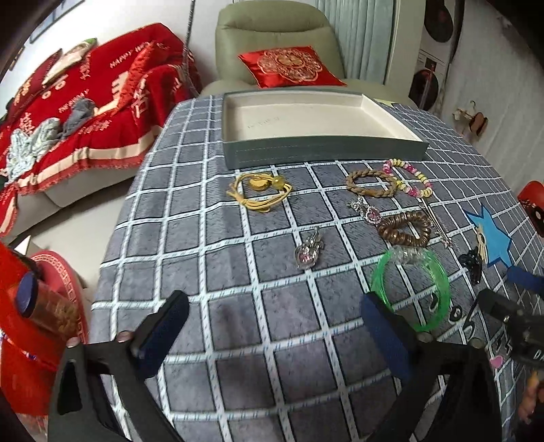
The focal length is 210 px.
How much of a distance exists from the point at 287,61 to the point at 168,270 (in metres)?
1.037

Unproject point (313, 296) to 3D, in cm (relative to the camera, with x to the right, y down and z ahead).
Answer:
(2.8, 4.5, 14.0)

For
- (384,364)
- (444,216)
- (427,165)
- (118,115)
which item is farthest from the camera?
(118,115)

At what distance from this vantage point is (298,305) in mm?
136

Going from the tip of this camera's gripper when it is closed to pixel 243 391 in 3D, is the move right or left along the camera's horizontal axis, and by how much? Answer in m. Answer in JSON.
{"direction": "left", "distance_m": 0.019}

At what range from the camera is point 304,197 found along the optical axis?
0.197 m

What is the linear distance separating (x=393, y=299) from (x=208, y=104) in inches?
18.00

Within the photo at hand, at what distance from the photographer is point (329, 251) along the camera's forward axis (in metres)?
0.162

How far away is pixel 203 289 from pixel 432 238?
21.8 cm

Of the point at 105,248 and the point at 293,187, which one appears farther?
the point at 105,248

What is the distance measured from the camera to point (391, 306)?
13.2 centimetres

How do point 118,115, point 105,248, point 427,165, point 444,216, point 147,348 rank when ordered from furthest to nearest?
point 105,248, point 118,115, point 427,165, point 444,216, point 147,348

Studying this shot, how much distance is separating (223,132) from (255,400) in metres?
0.246

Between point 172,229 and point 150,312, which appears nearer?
point 150,312

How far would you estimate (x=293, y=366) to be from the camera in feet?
0.367

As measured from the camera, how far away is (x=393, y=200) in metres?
0.198

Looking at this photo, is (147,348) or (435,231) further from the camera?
(435,231)

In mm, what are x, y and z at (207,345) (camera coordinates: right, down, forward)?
(-44, 75, 119)

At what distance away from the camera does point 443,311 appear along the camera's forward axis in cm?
11.5

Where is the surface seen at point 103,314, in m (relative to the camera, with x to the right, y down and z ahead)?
(-0.138, 0.066, 0.118)

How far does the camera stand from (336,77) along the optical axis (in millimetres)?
794

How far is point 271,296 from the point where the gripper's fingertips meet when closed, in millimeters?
14

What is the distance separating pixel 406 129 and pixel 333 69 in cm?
110.7

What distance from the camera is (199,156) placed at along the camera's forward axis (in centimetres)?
24.3

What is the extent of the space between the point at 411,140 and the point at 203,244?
0.939 ft

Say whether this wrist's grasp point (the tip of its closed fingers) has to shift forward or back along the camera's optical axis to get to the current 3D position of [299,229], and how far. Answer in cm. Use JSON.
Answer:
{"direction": "forward", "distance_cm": 4.3}

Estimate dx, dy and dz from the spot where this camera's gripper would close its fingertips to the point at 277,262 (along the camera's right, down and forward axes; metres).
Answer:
(0.003, -0.012, 0.025)
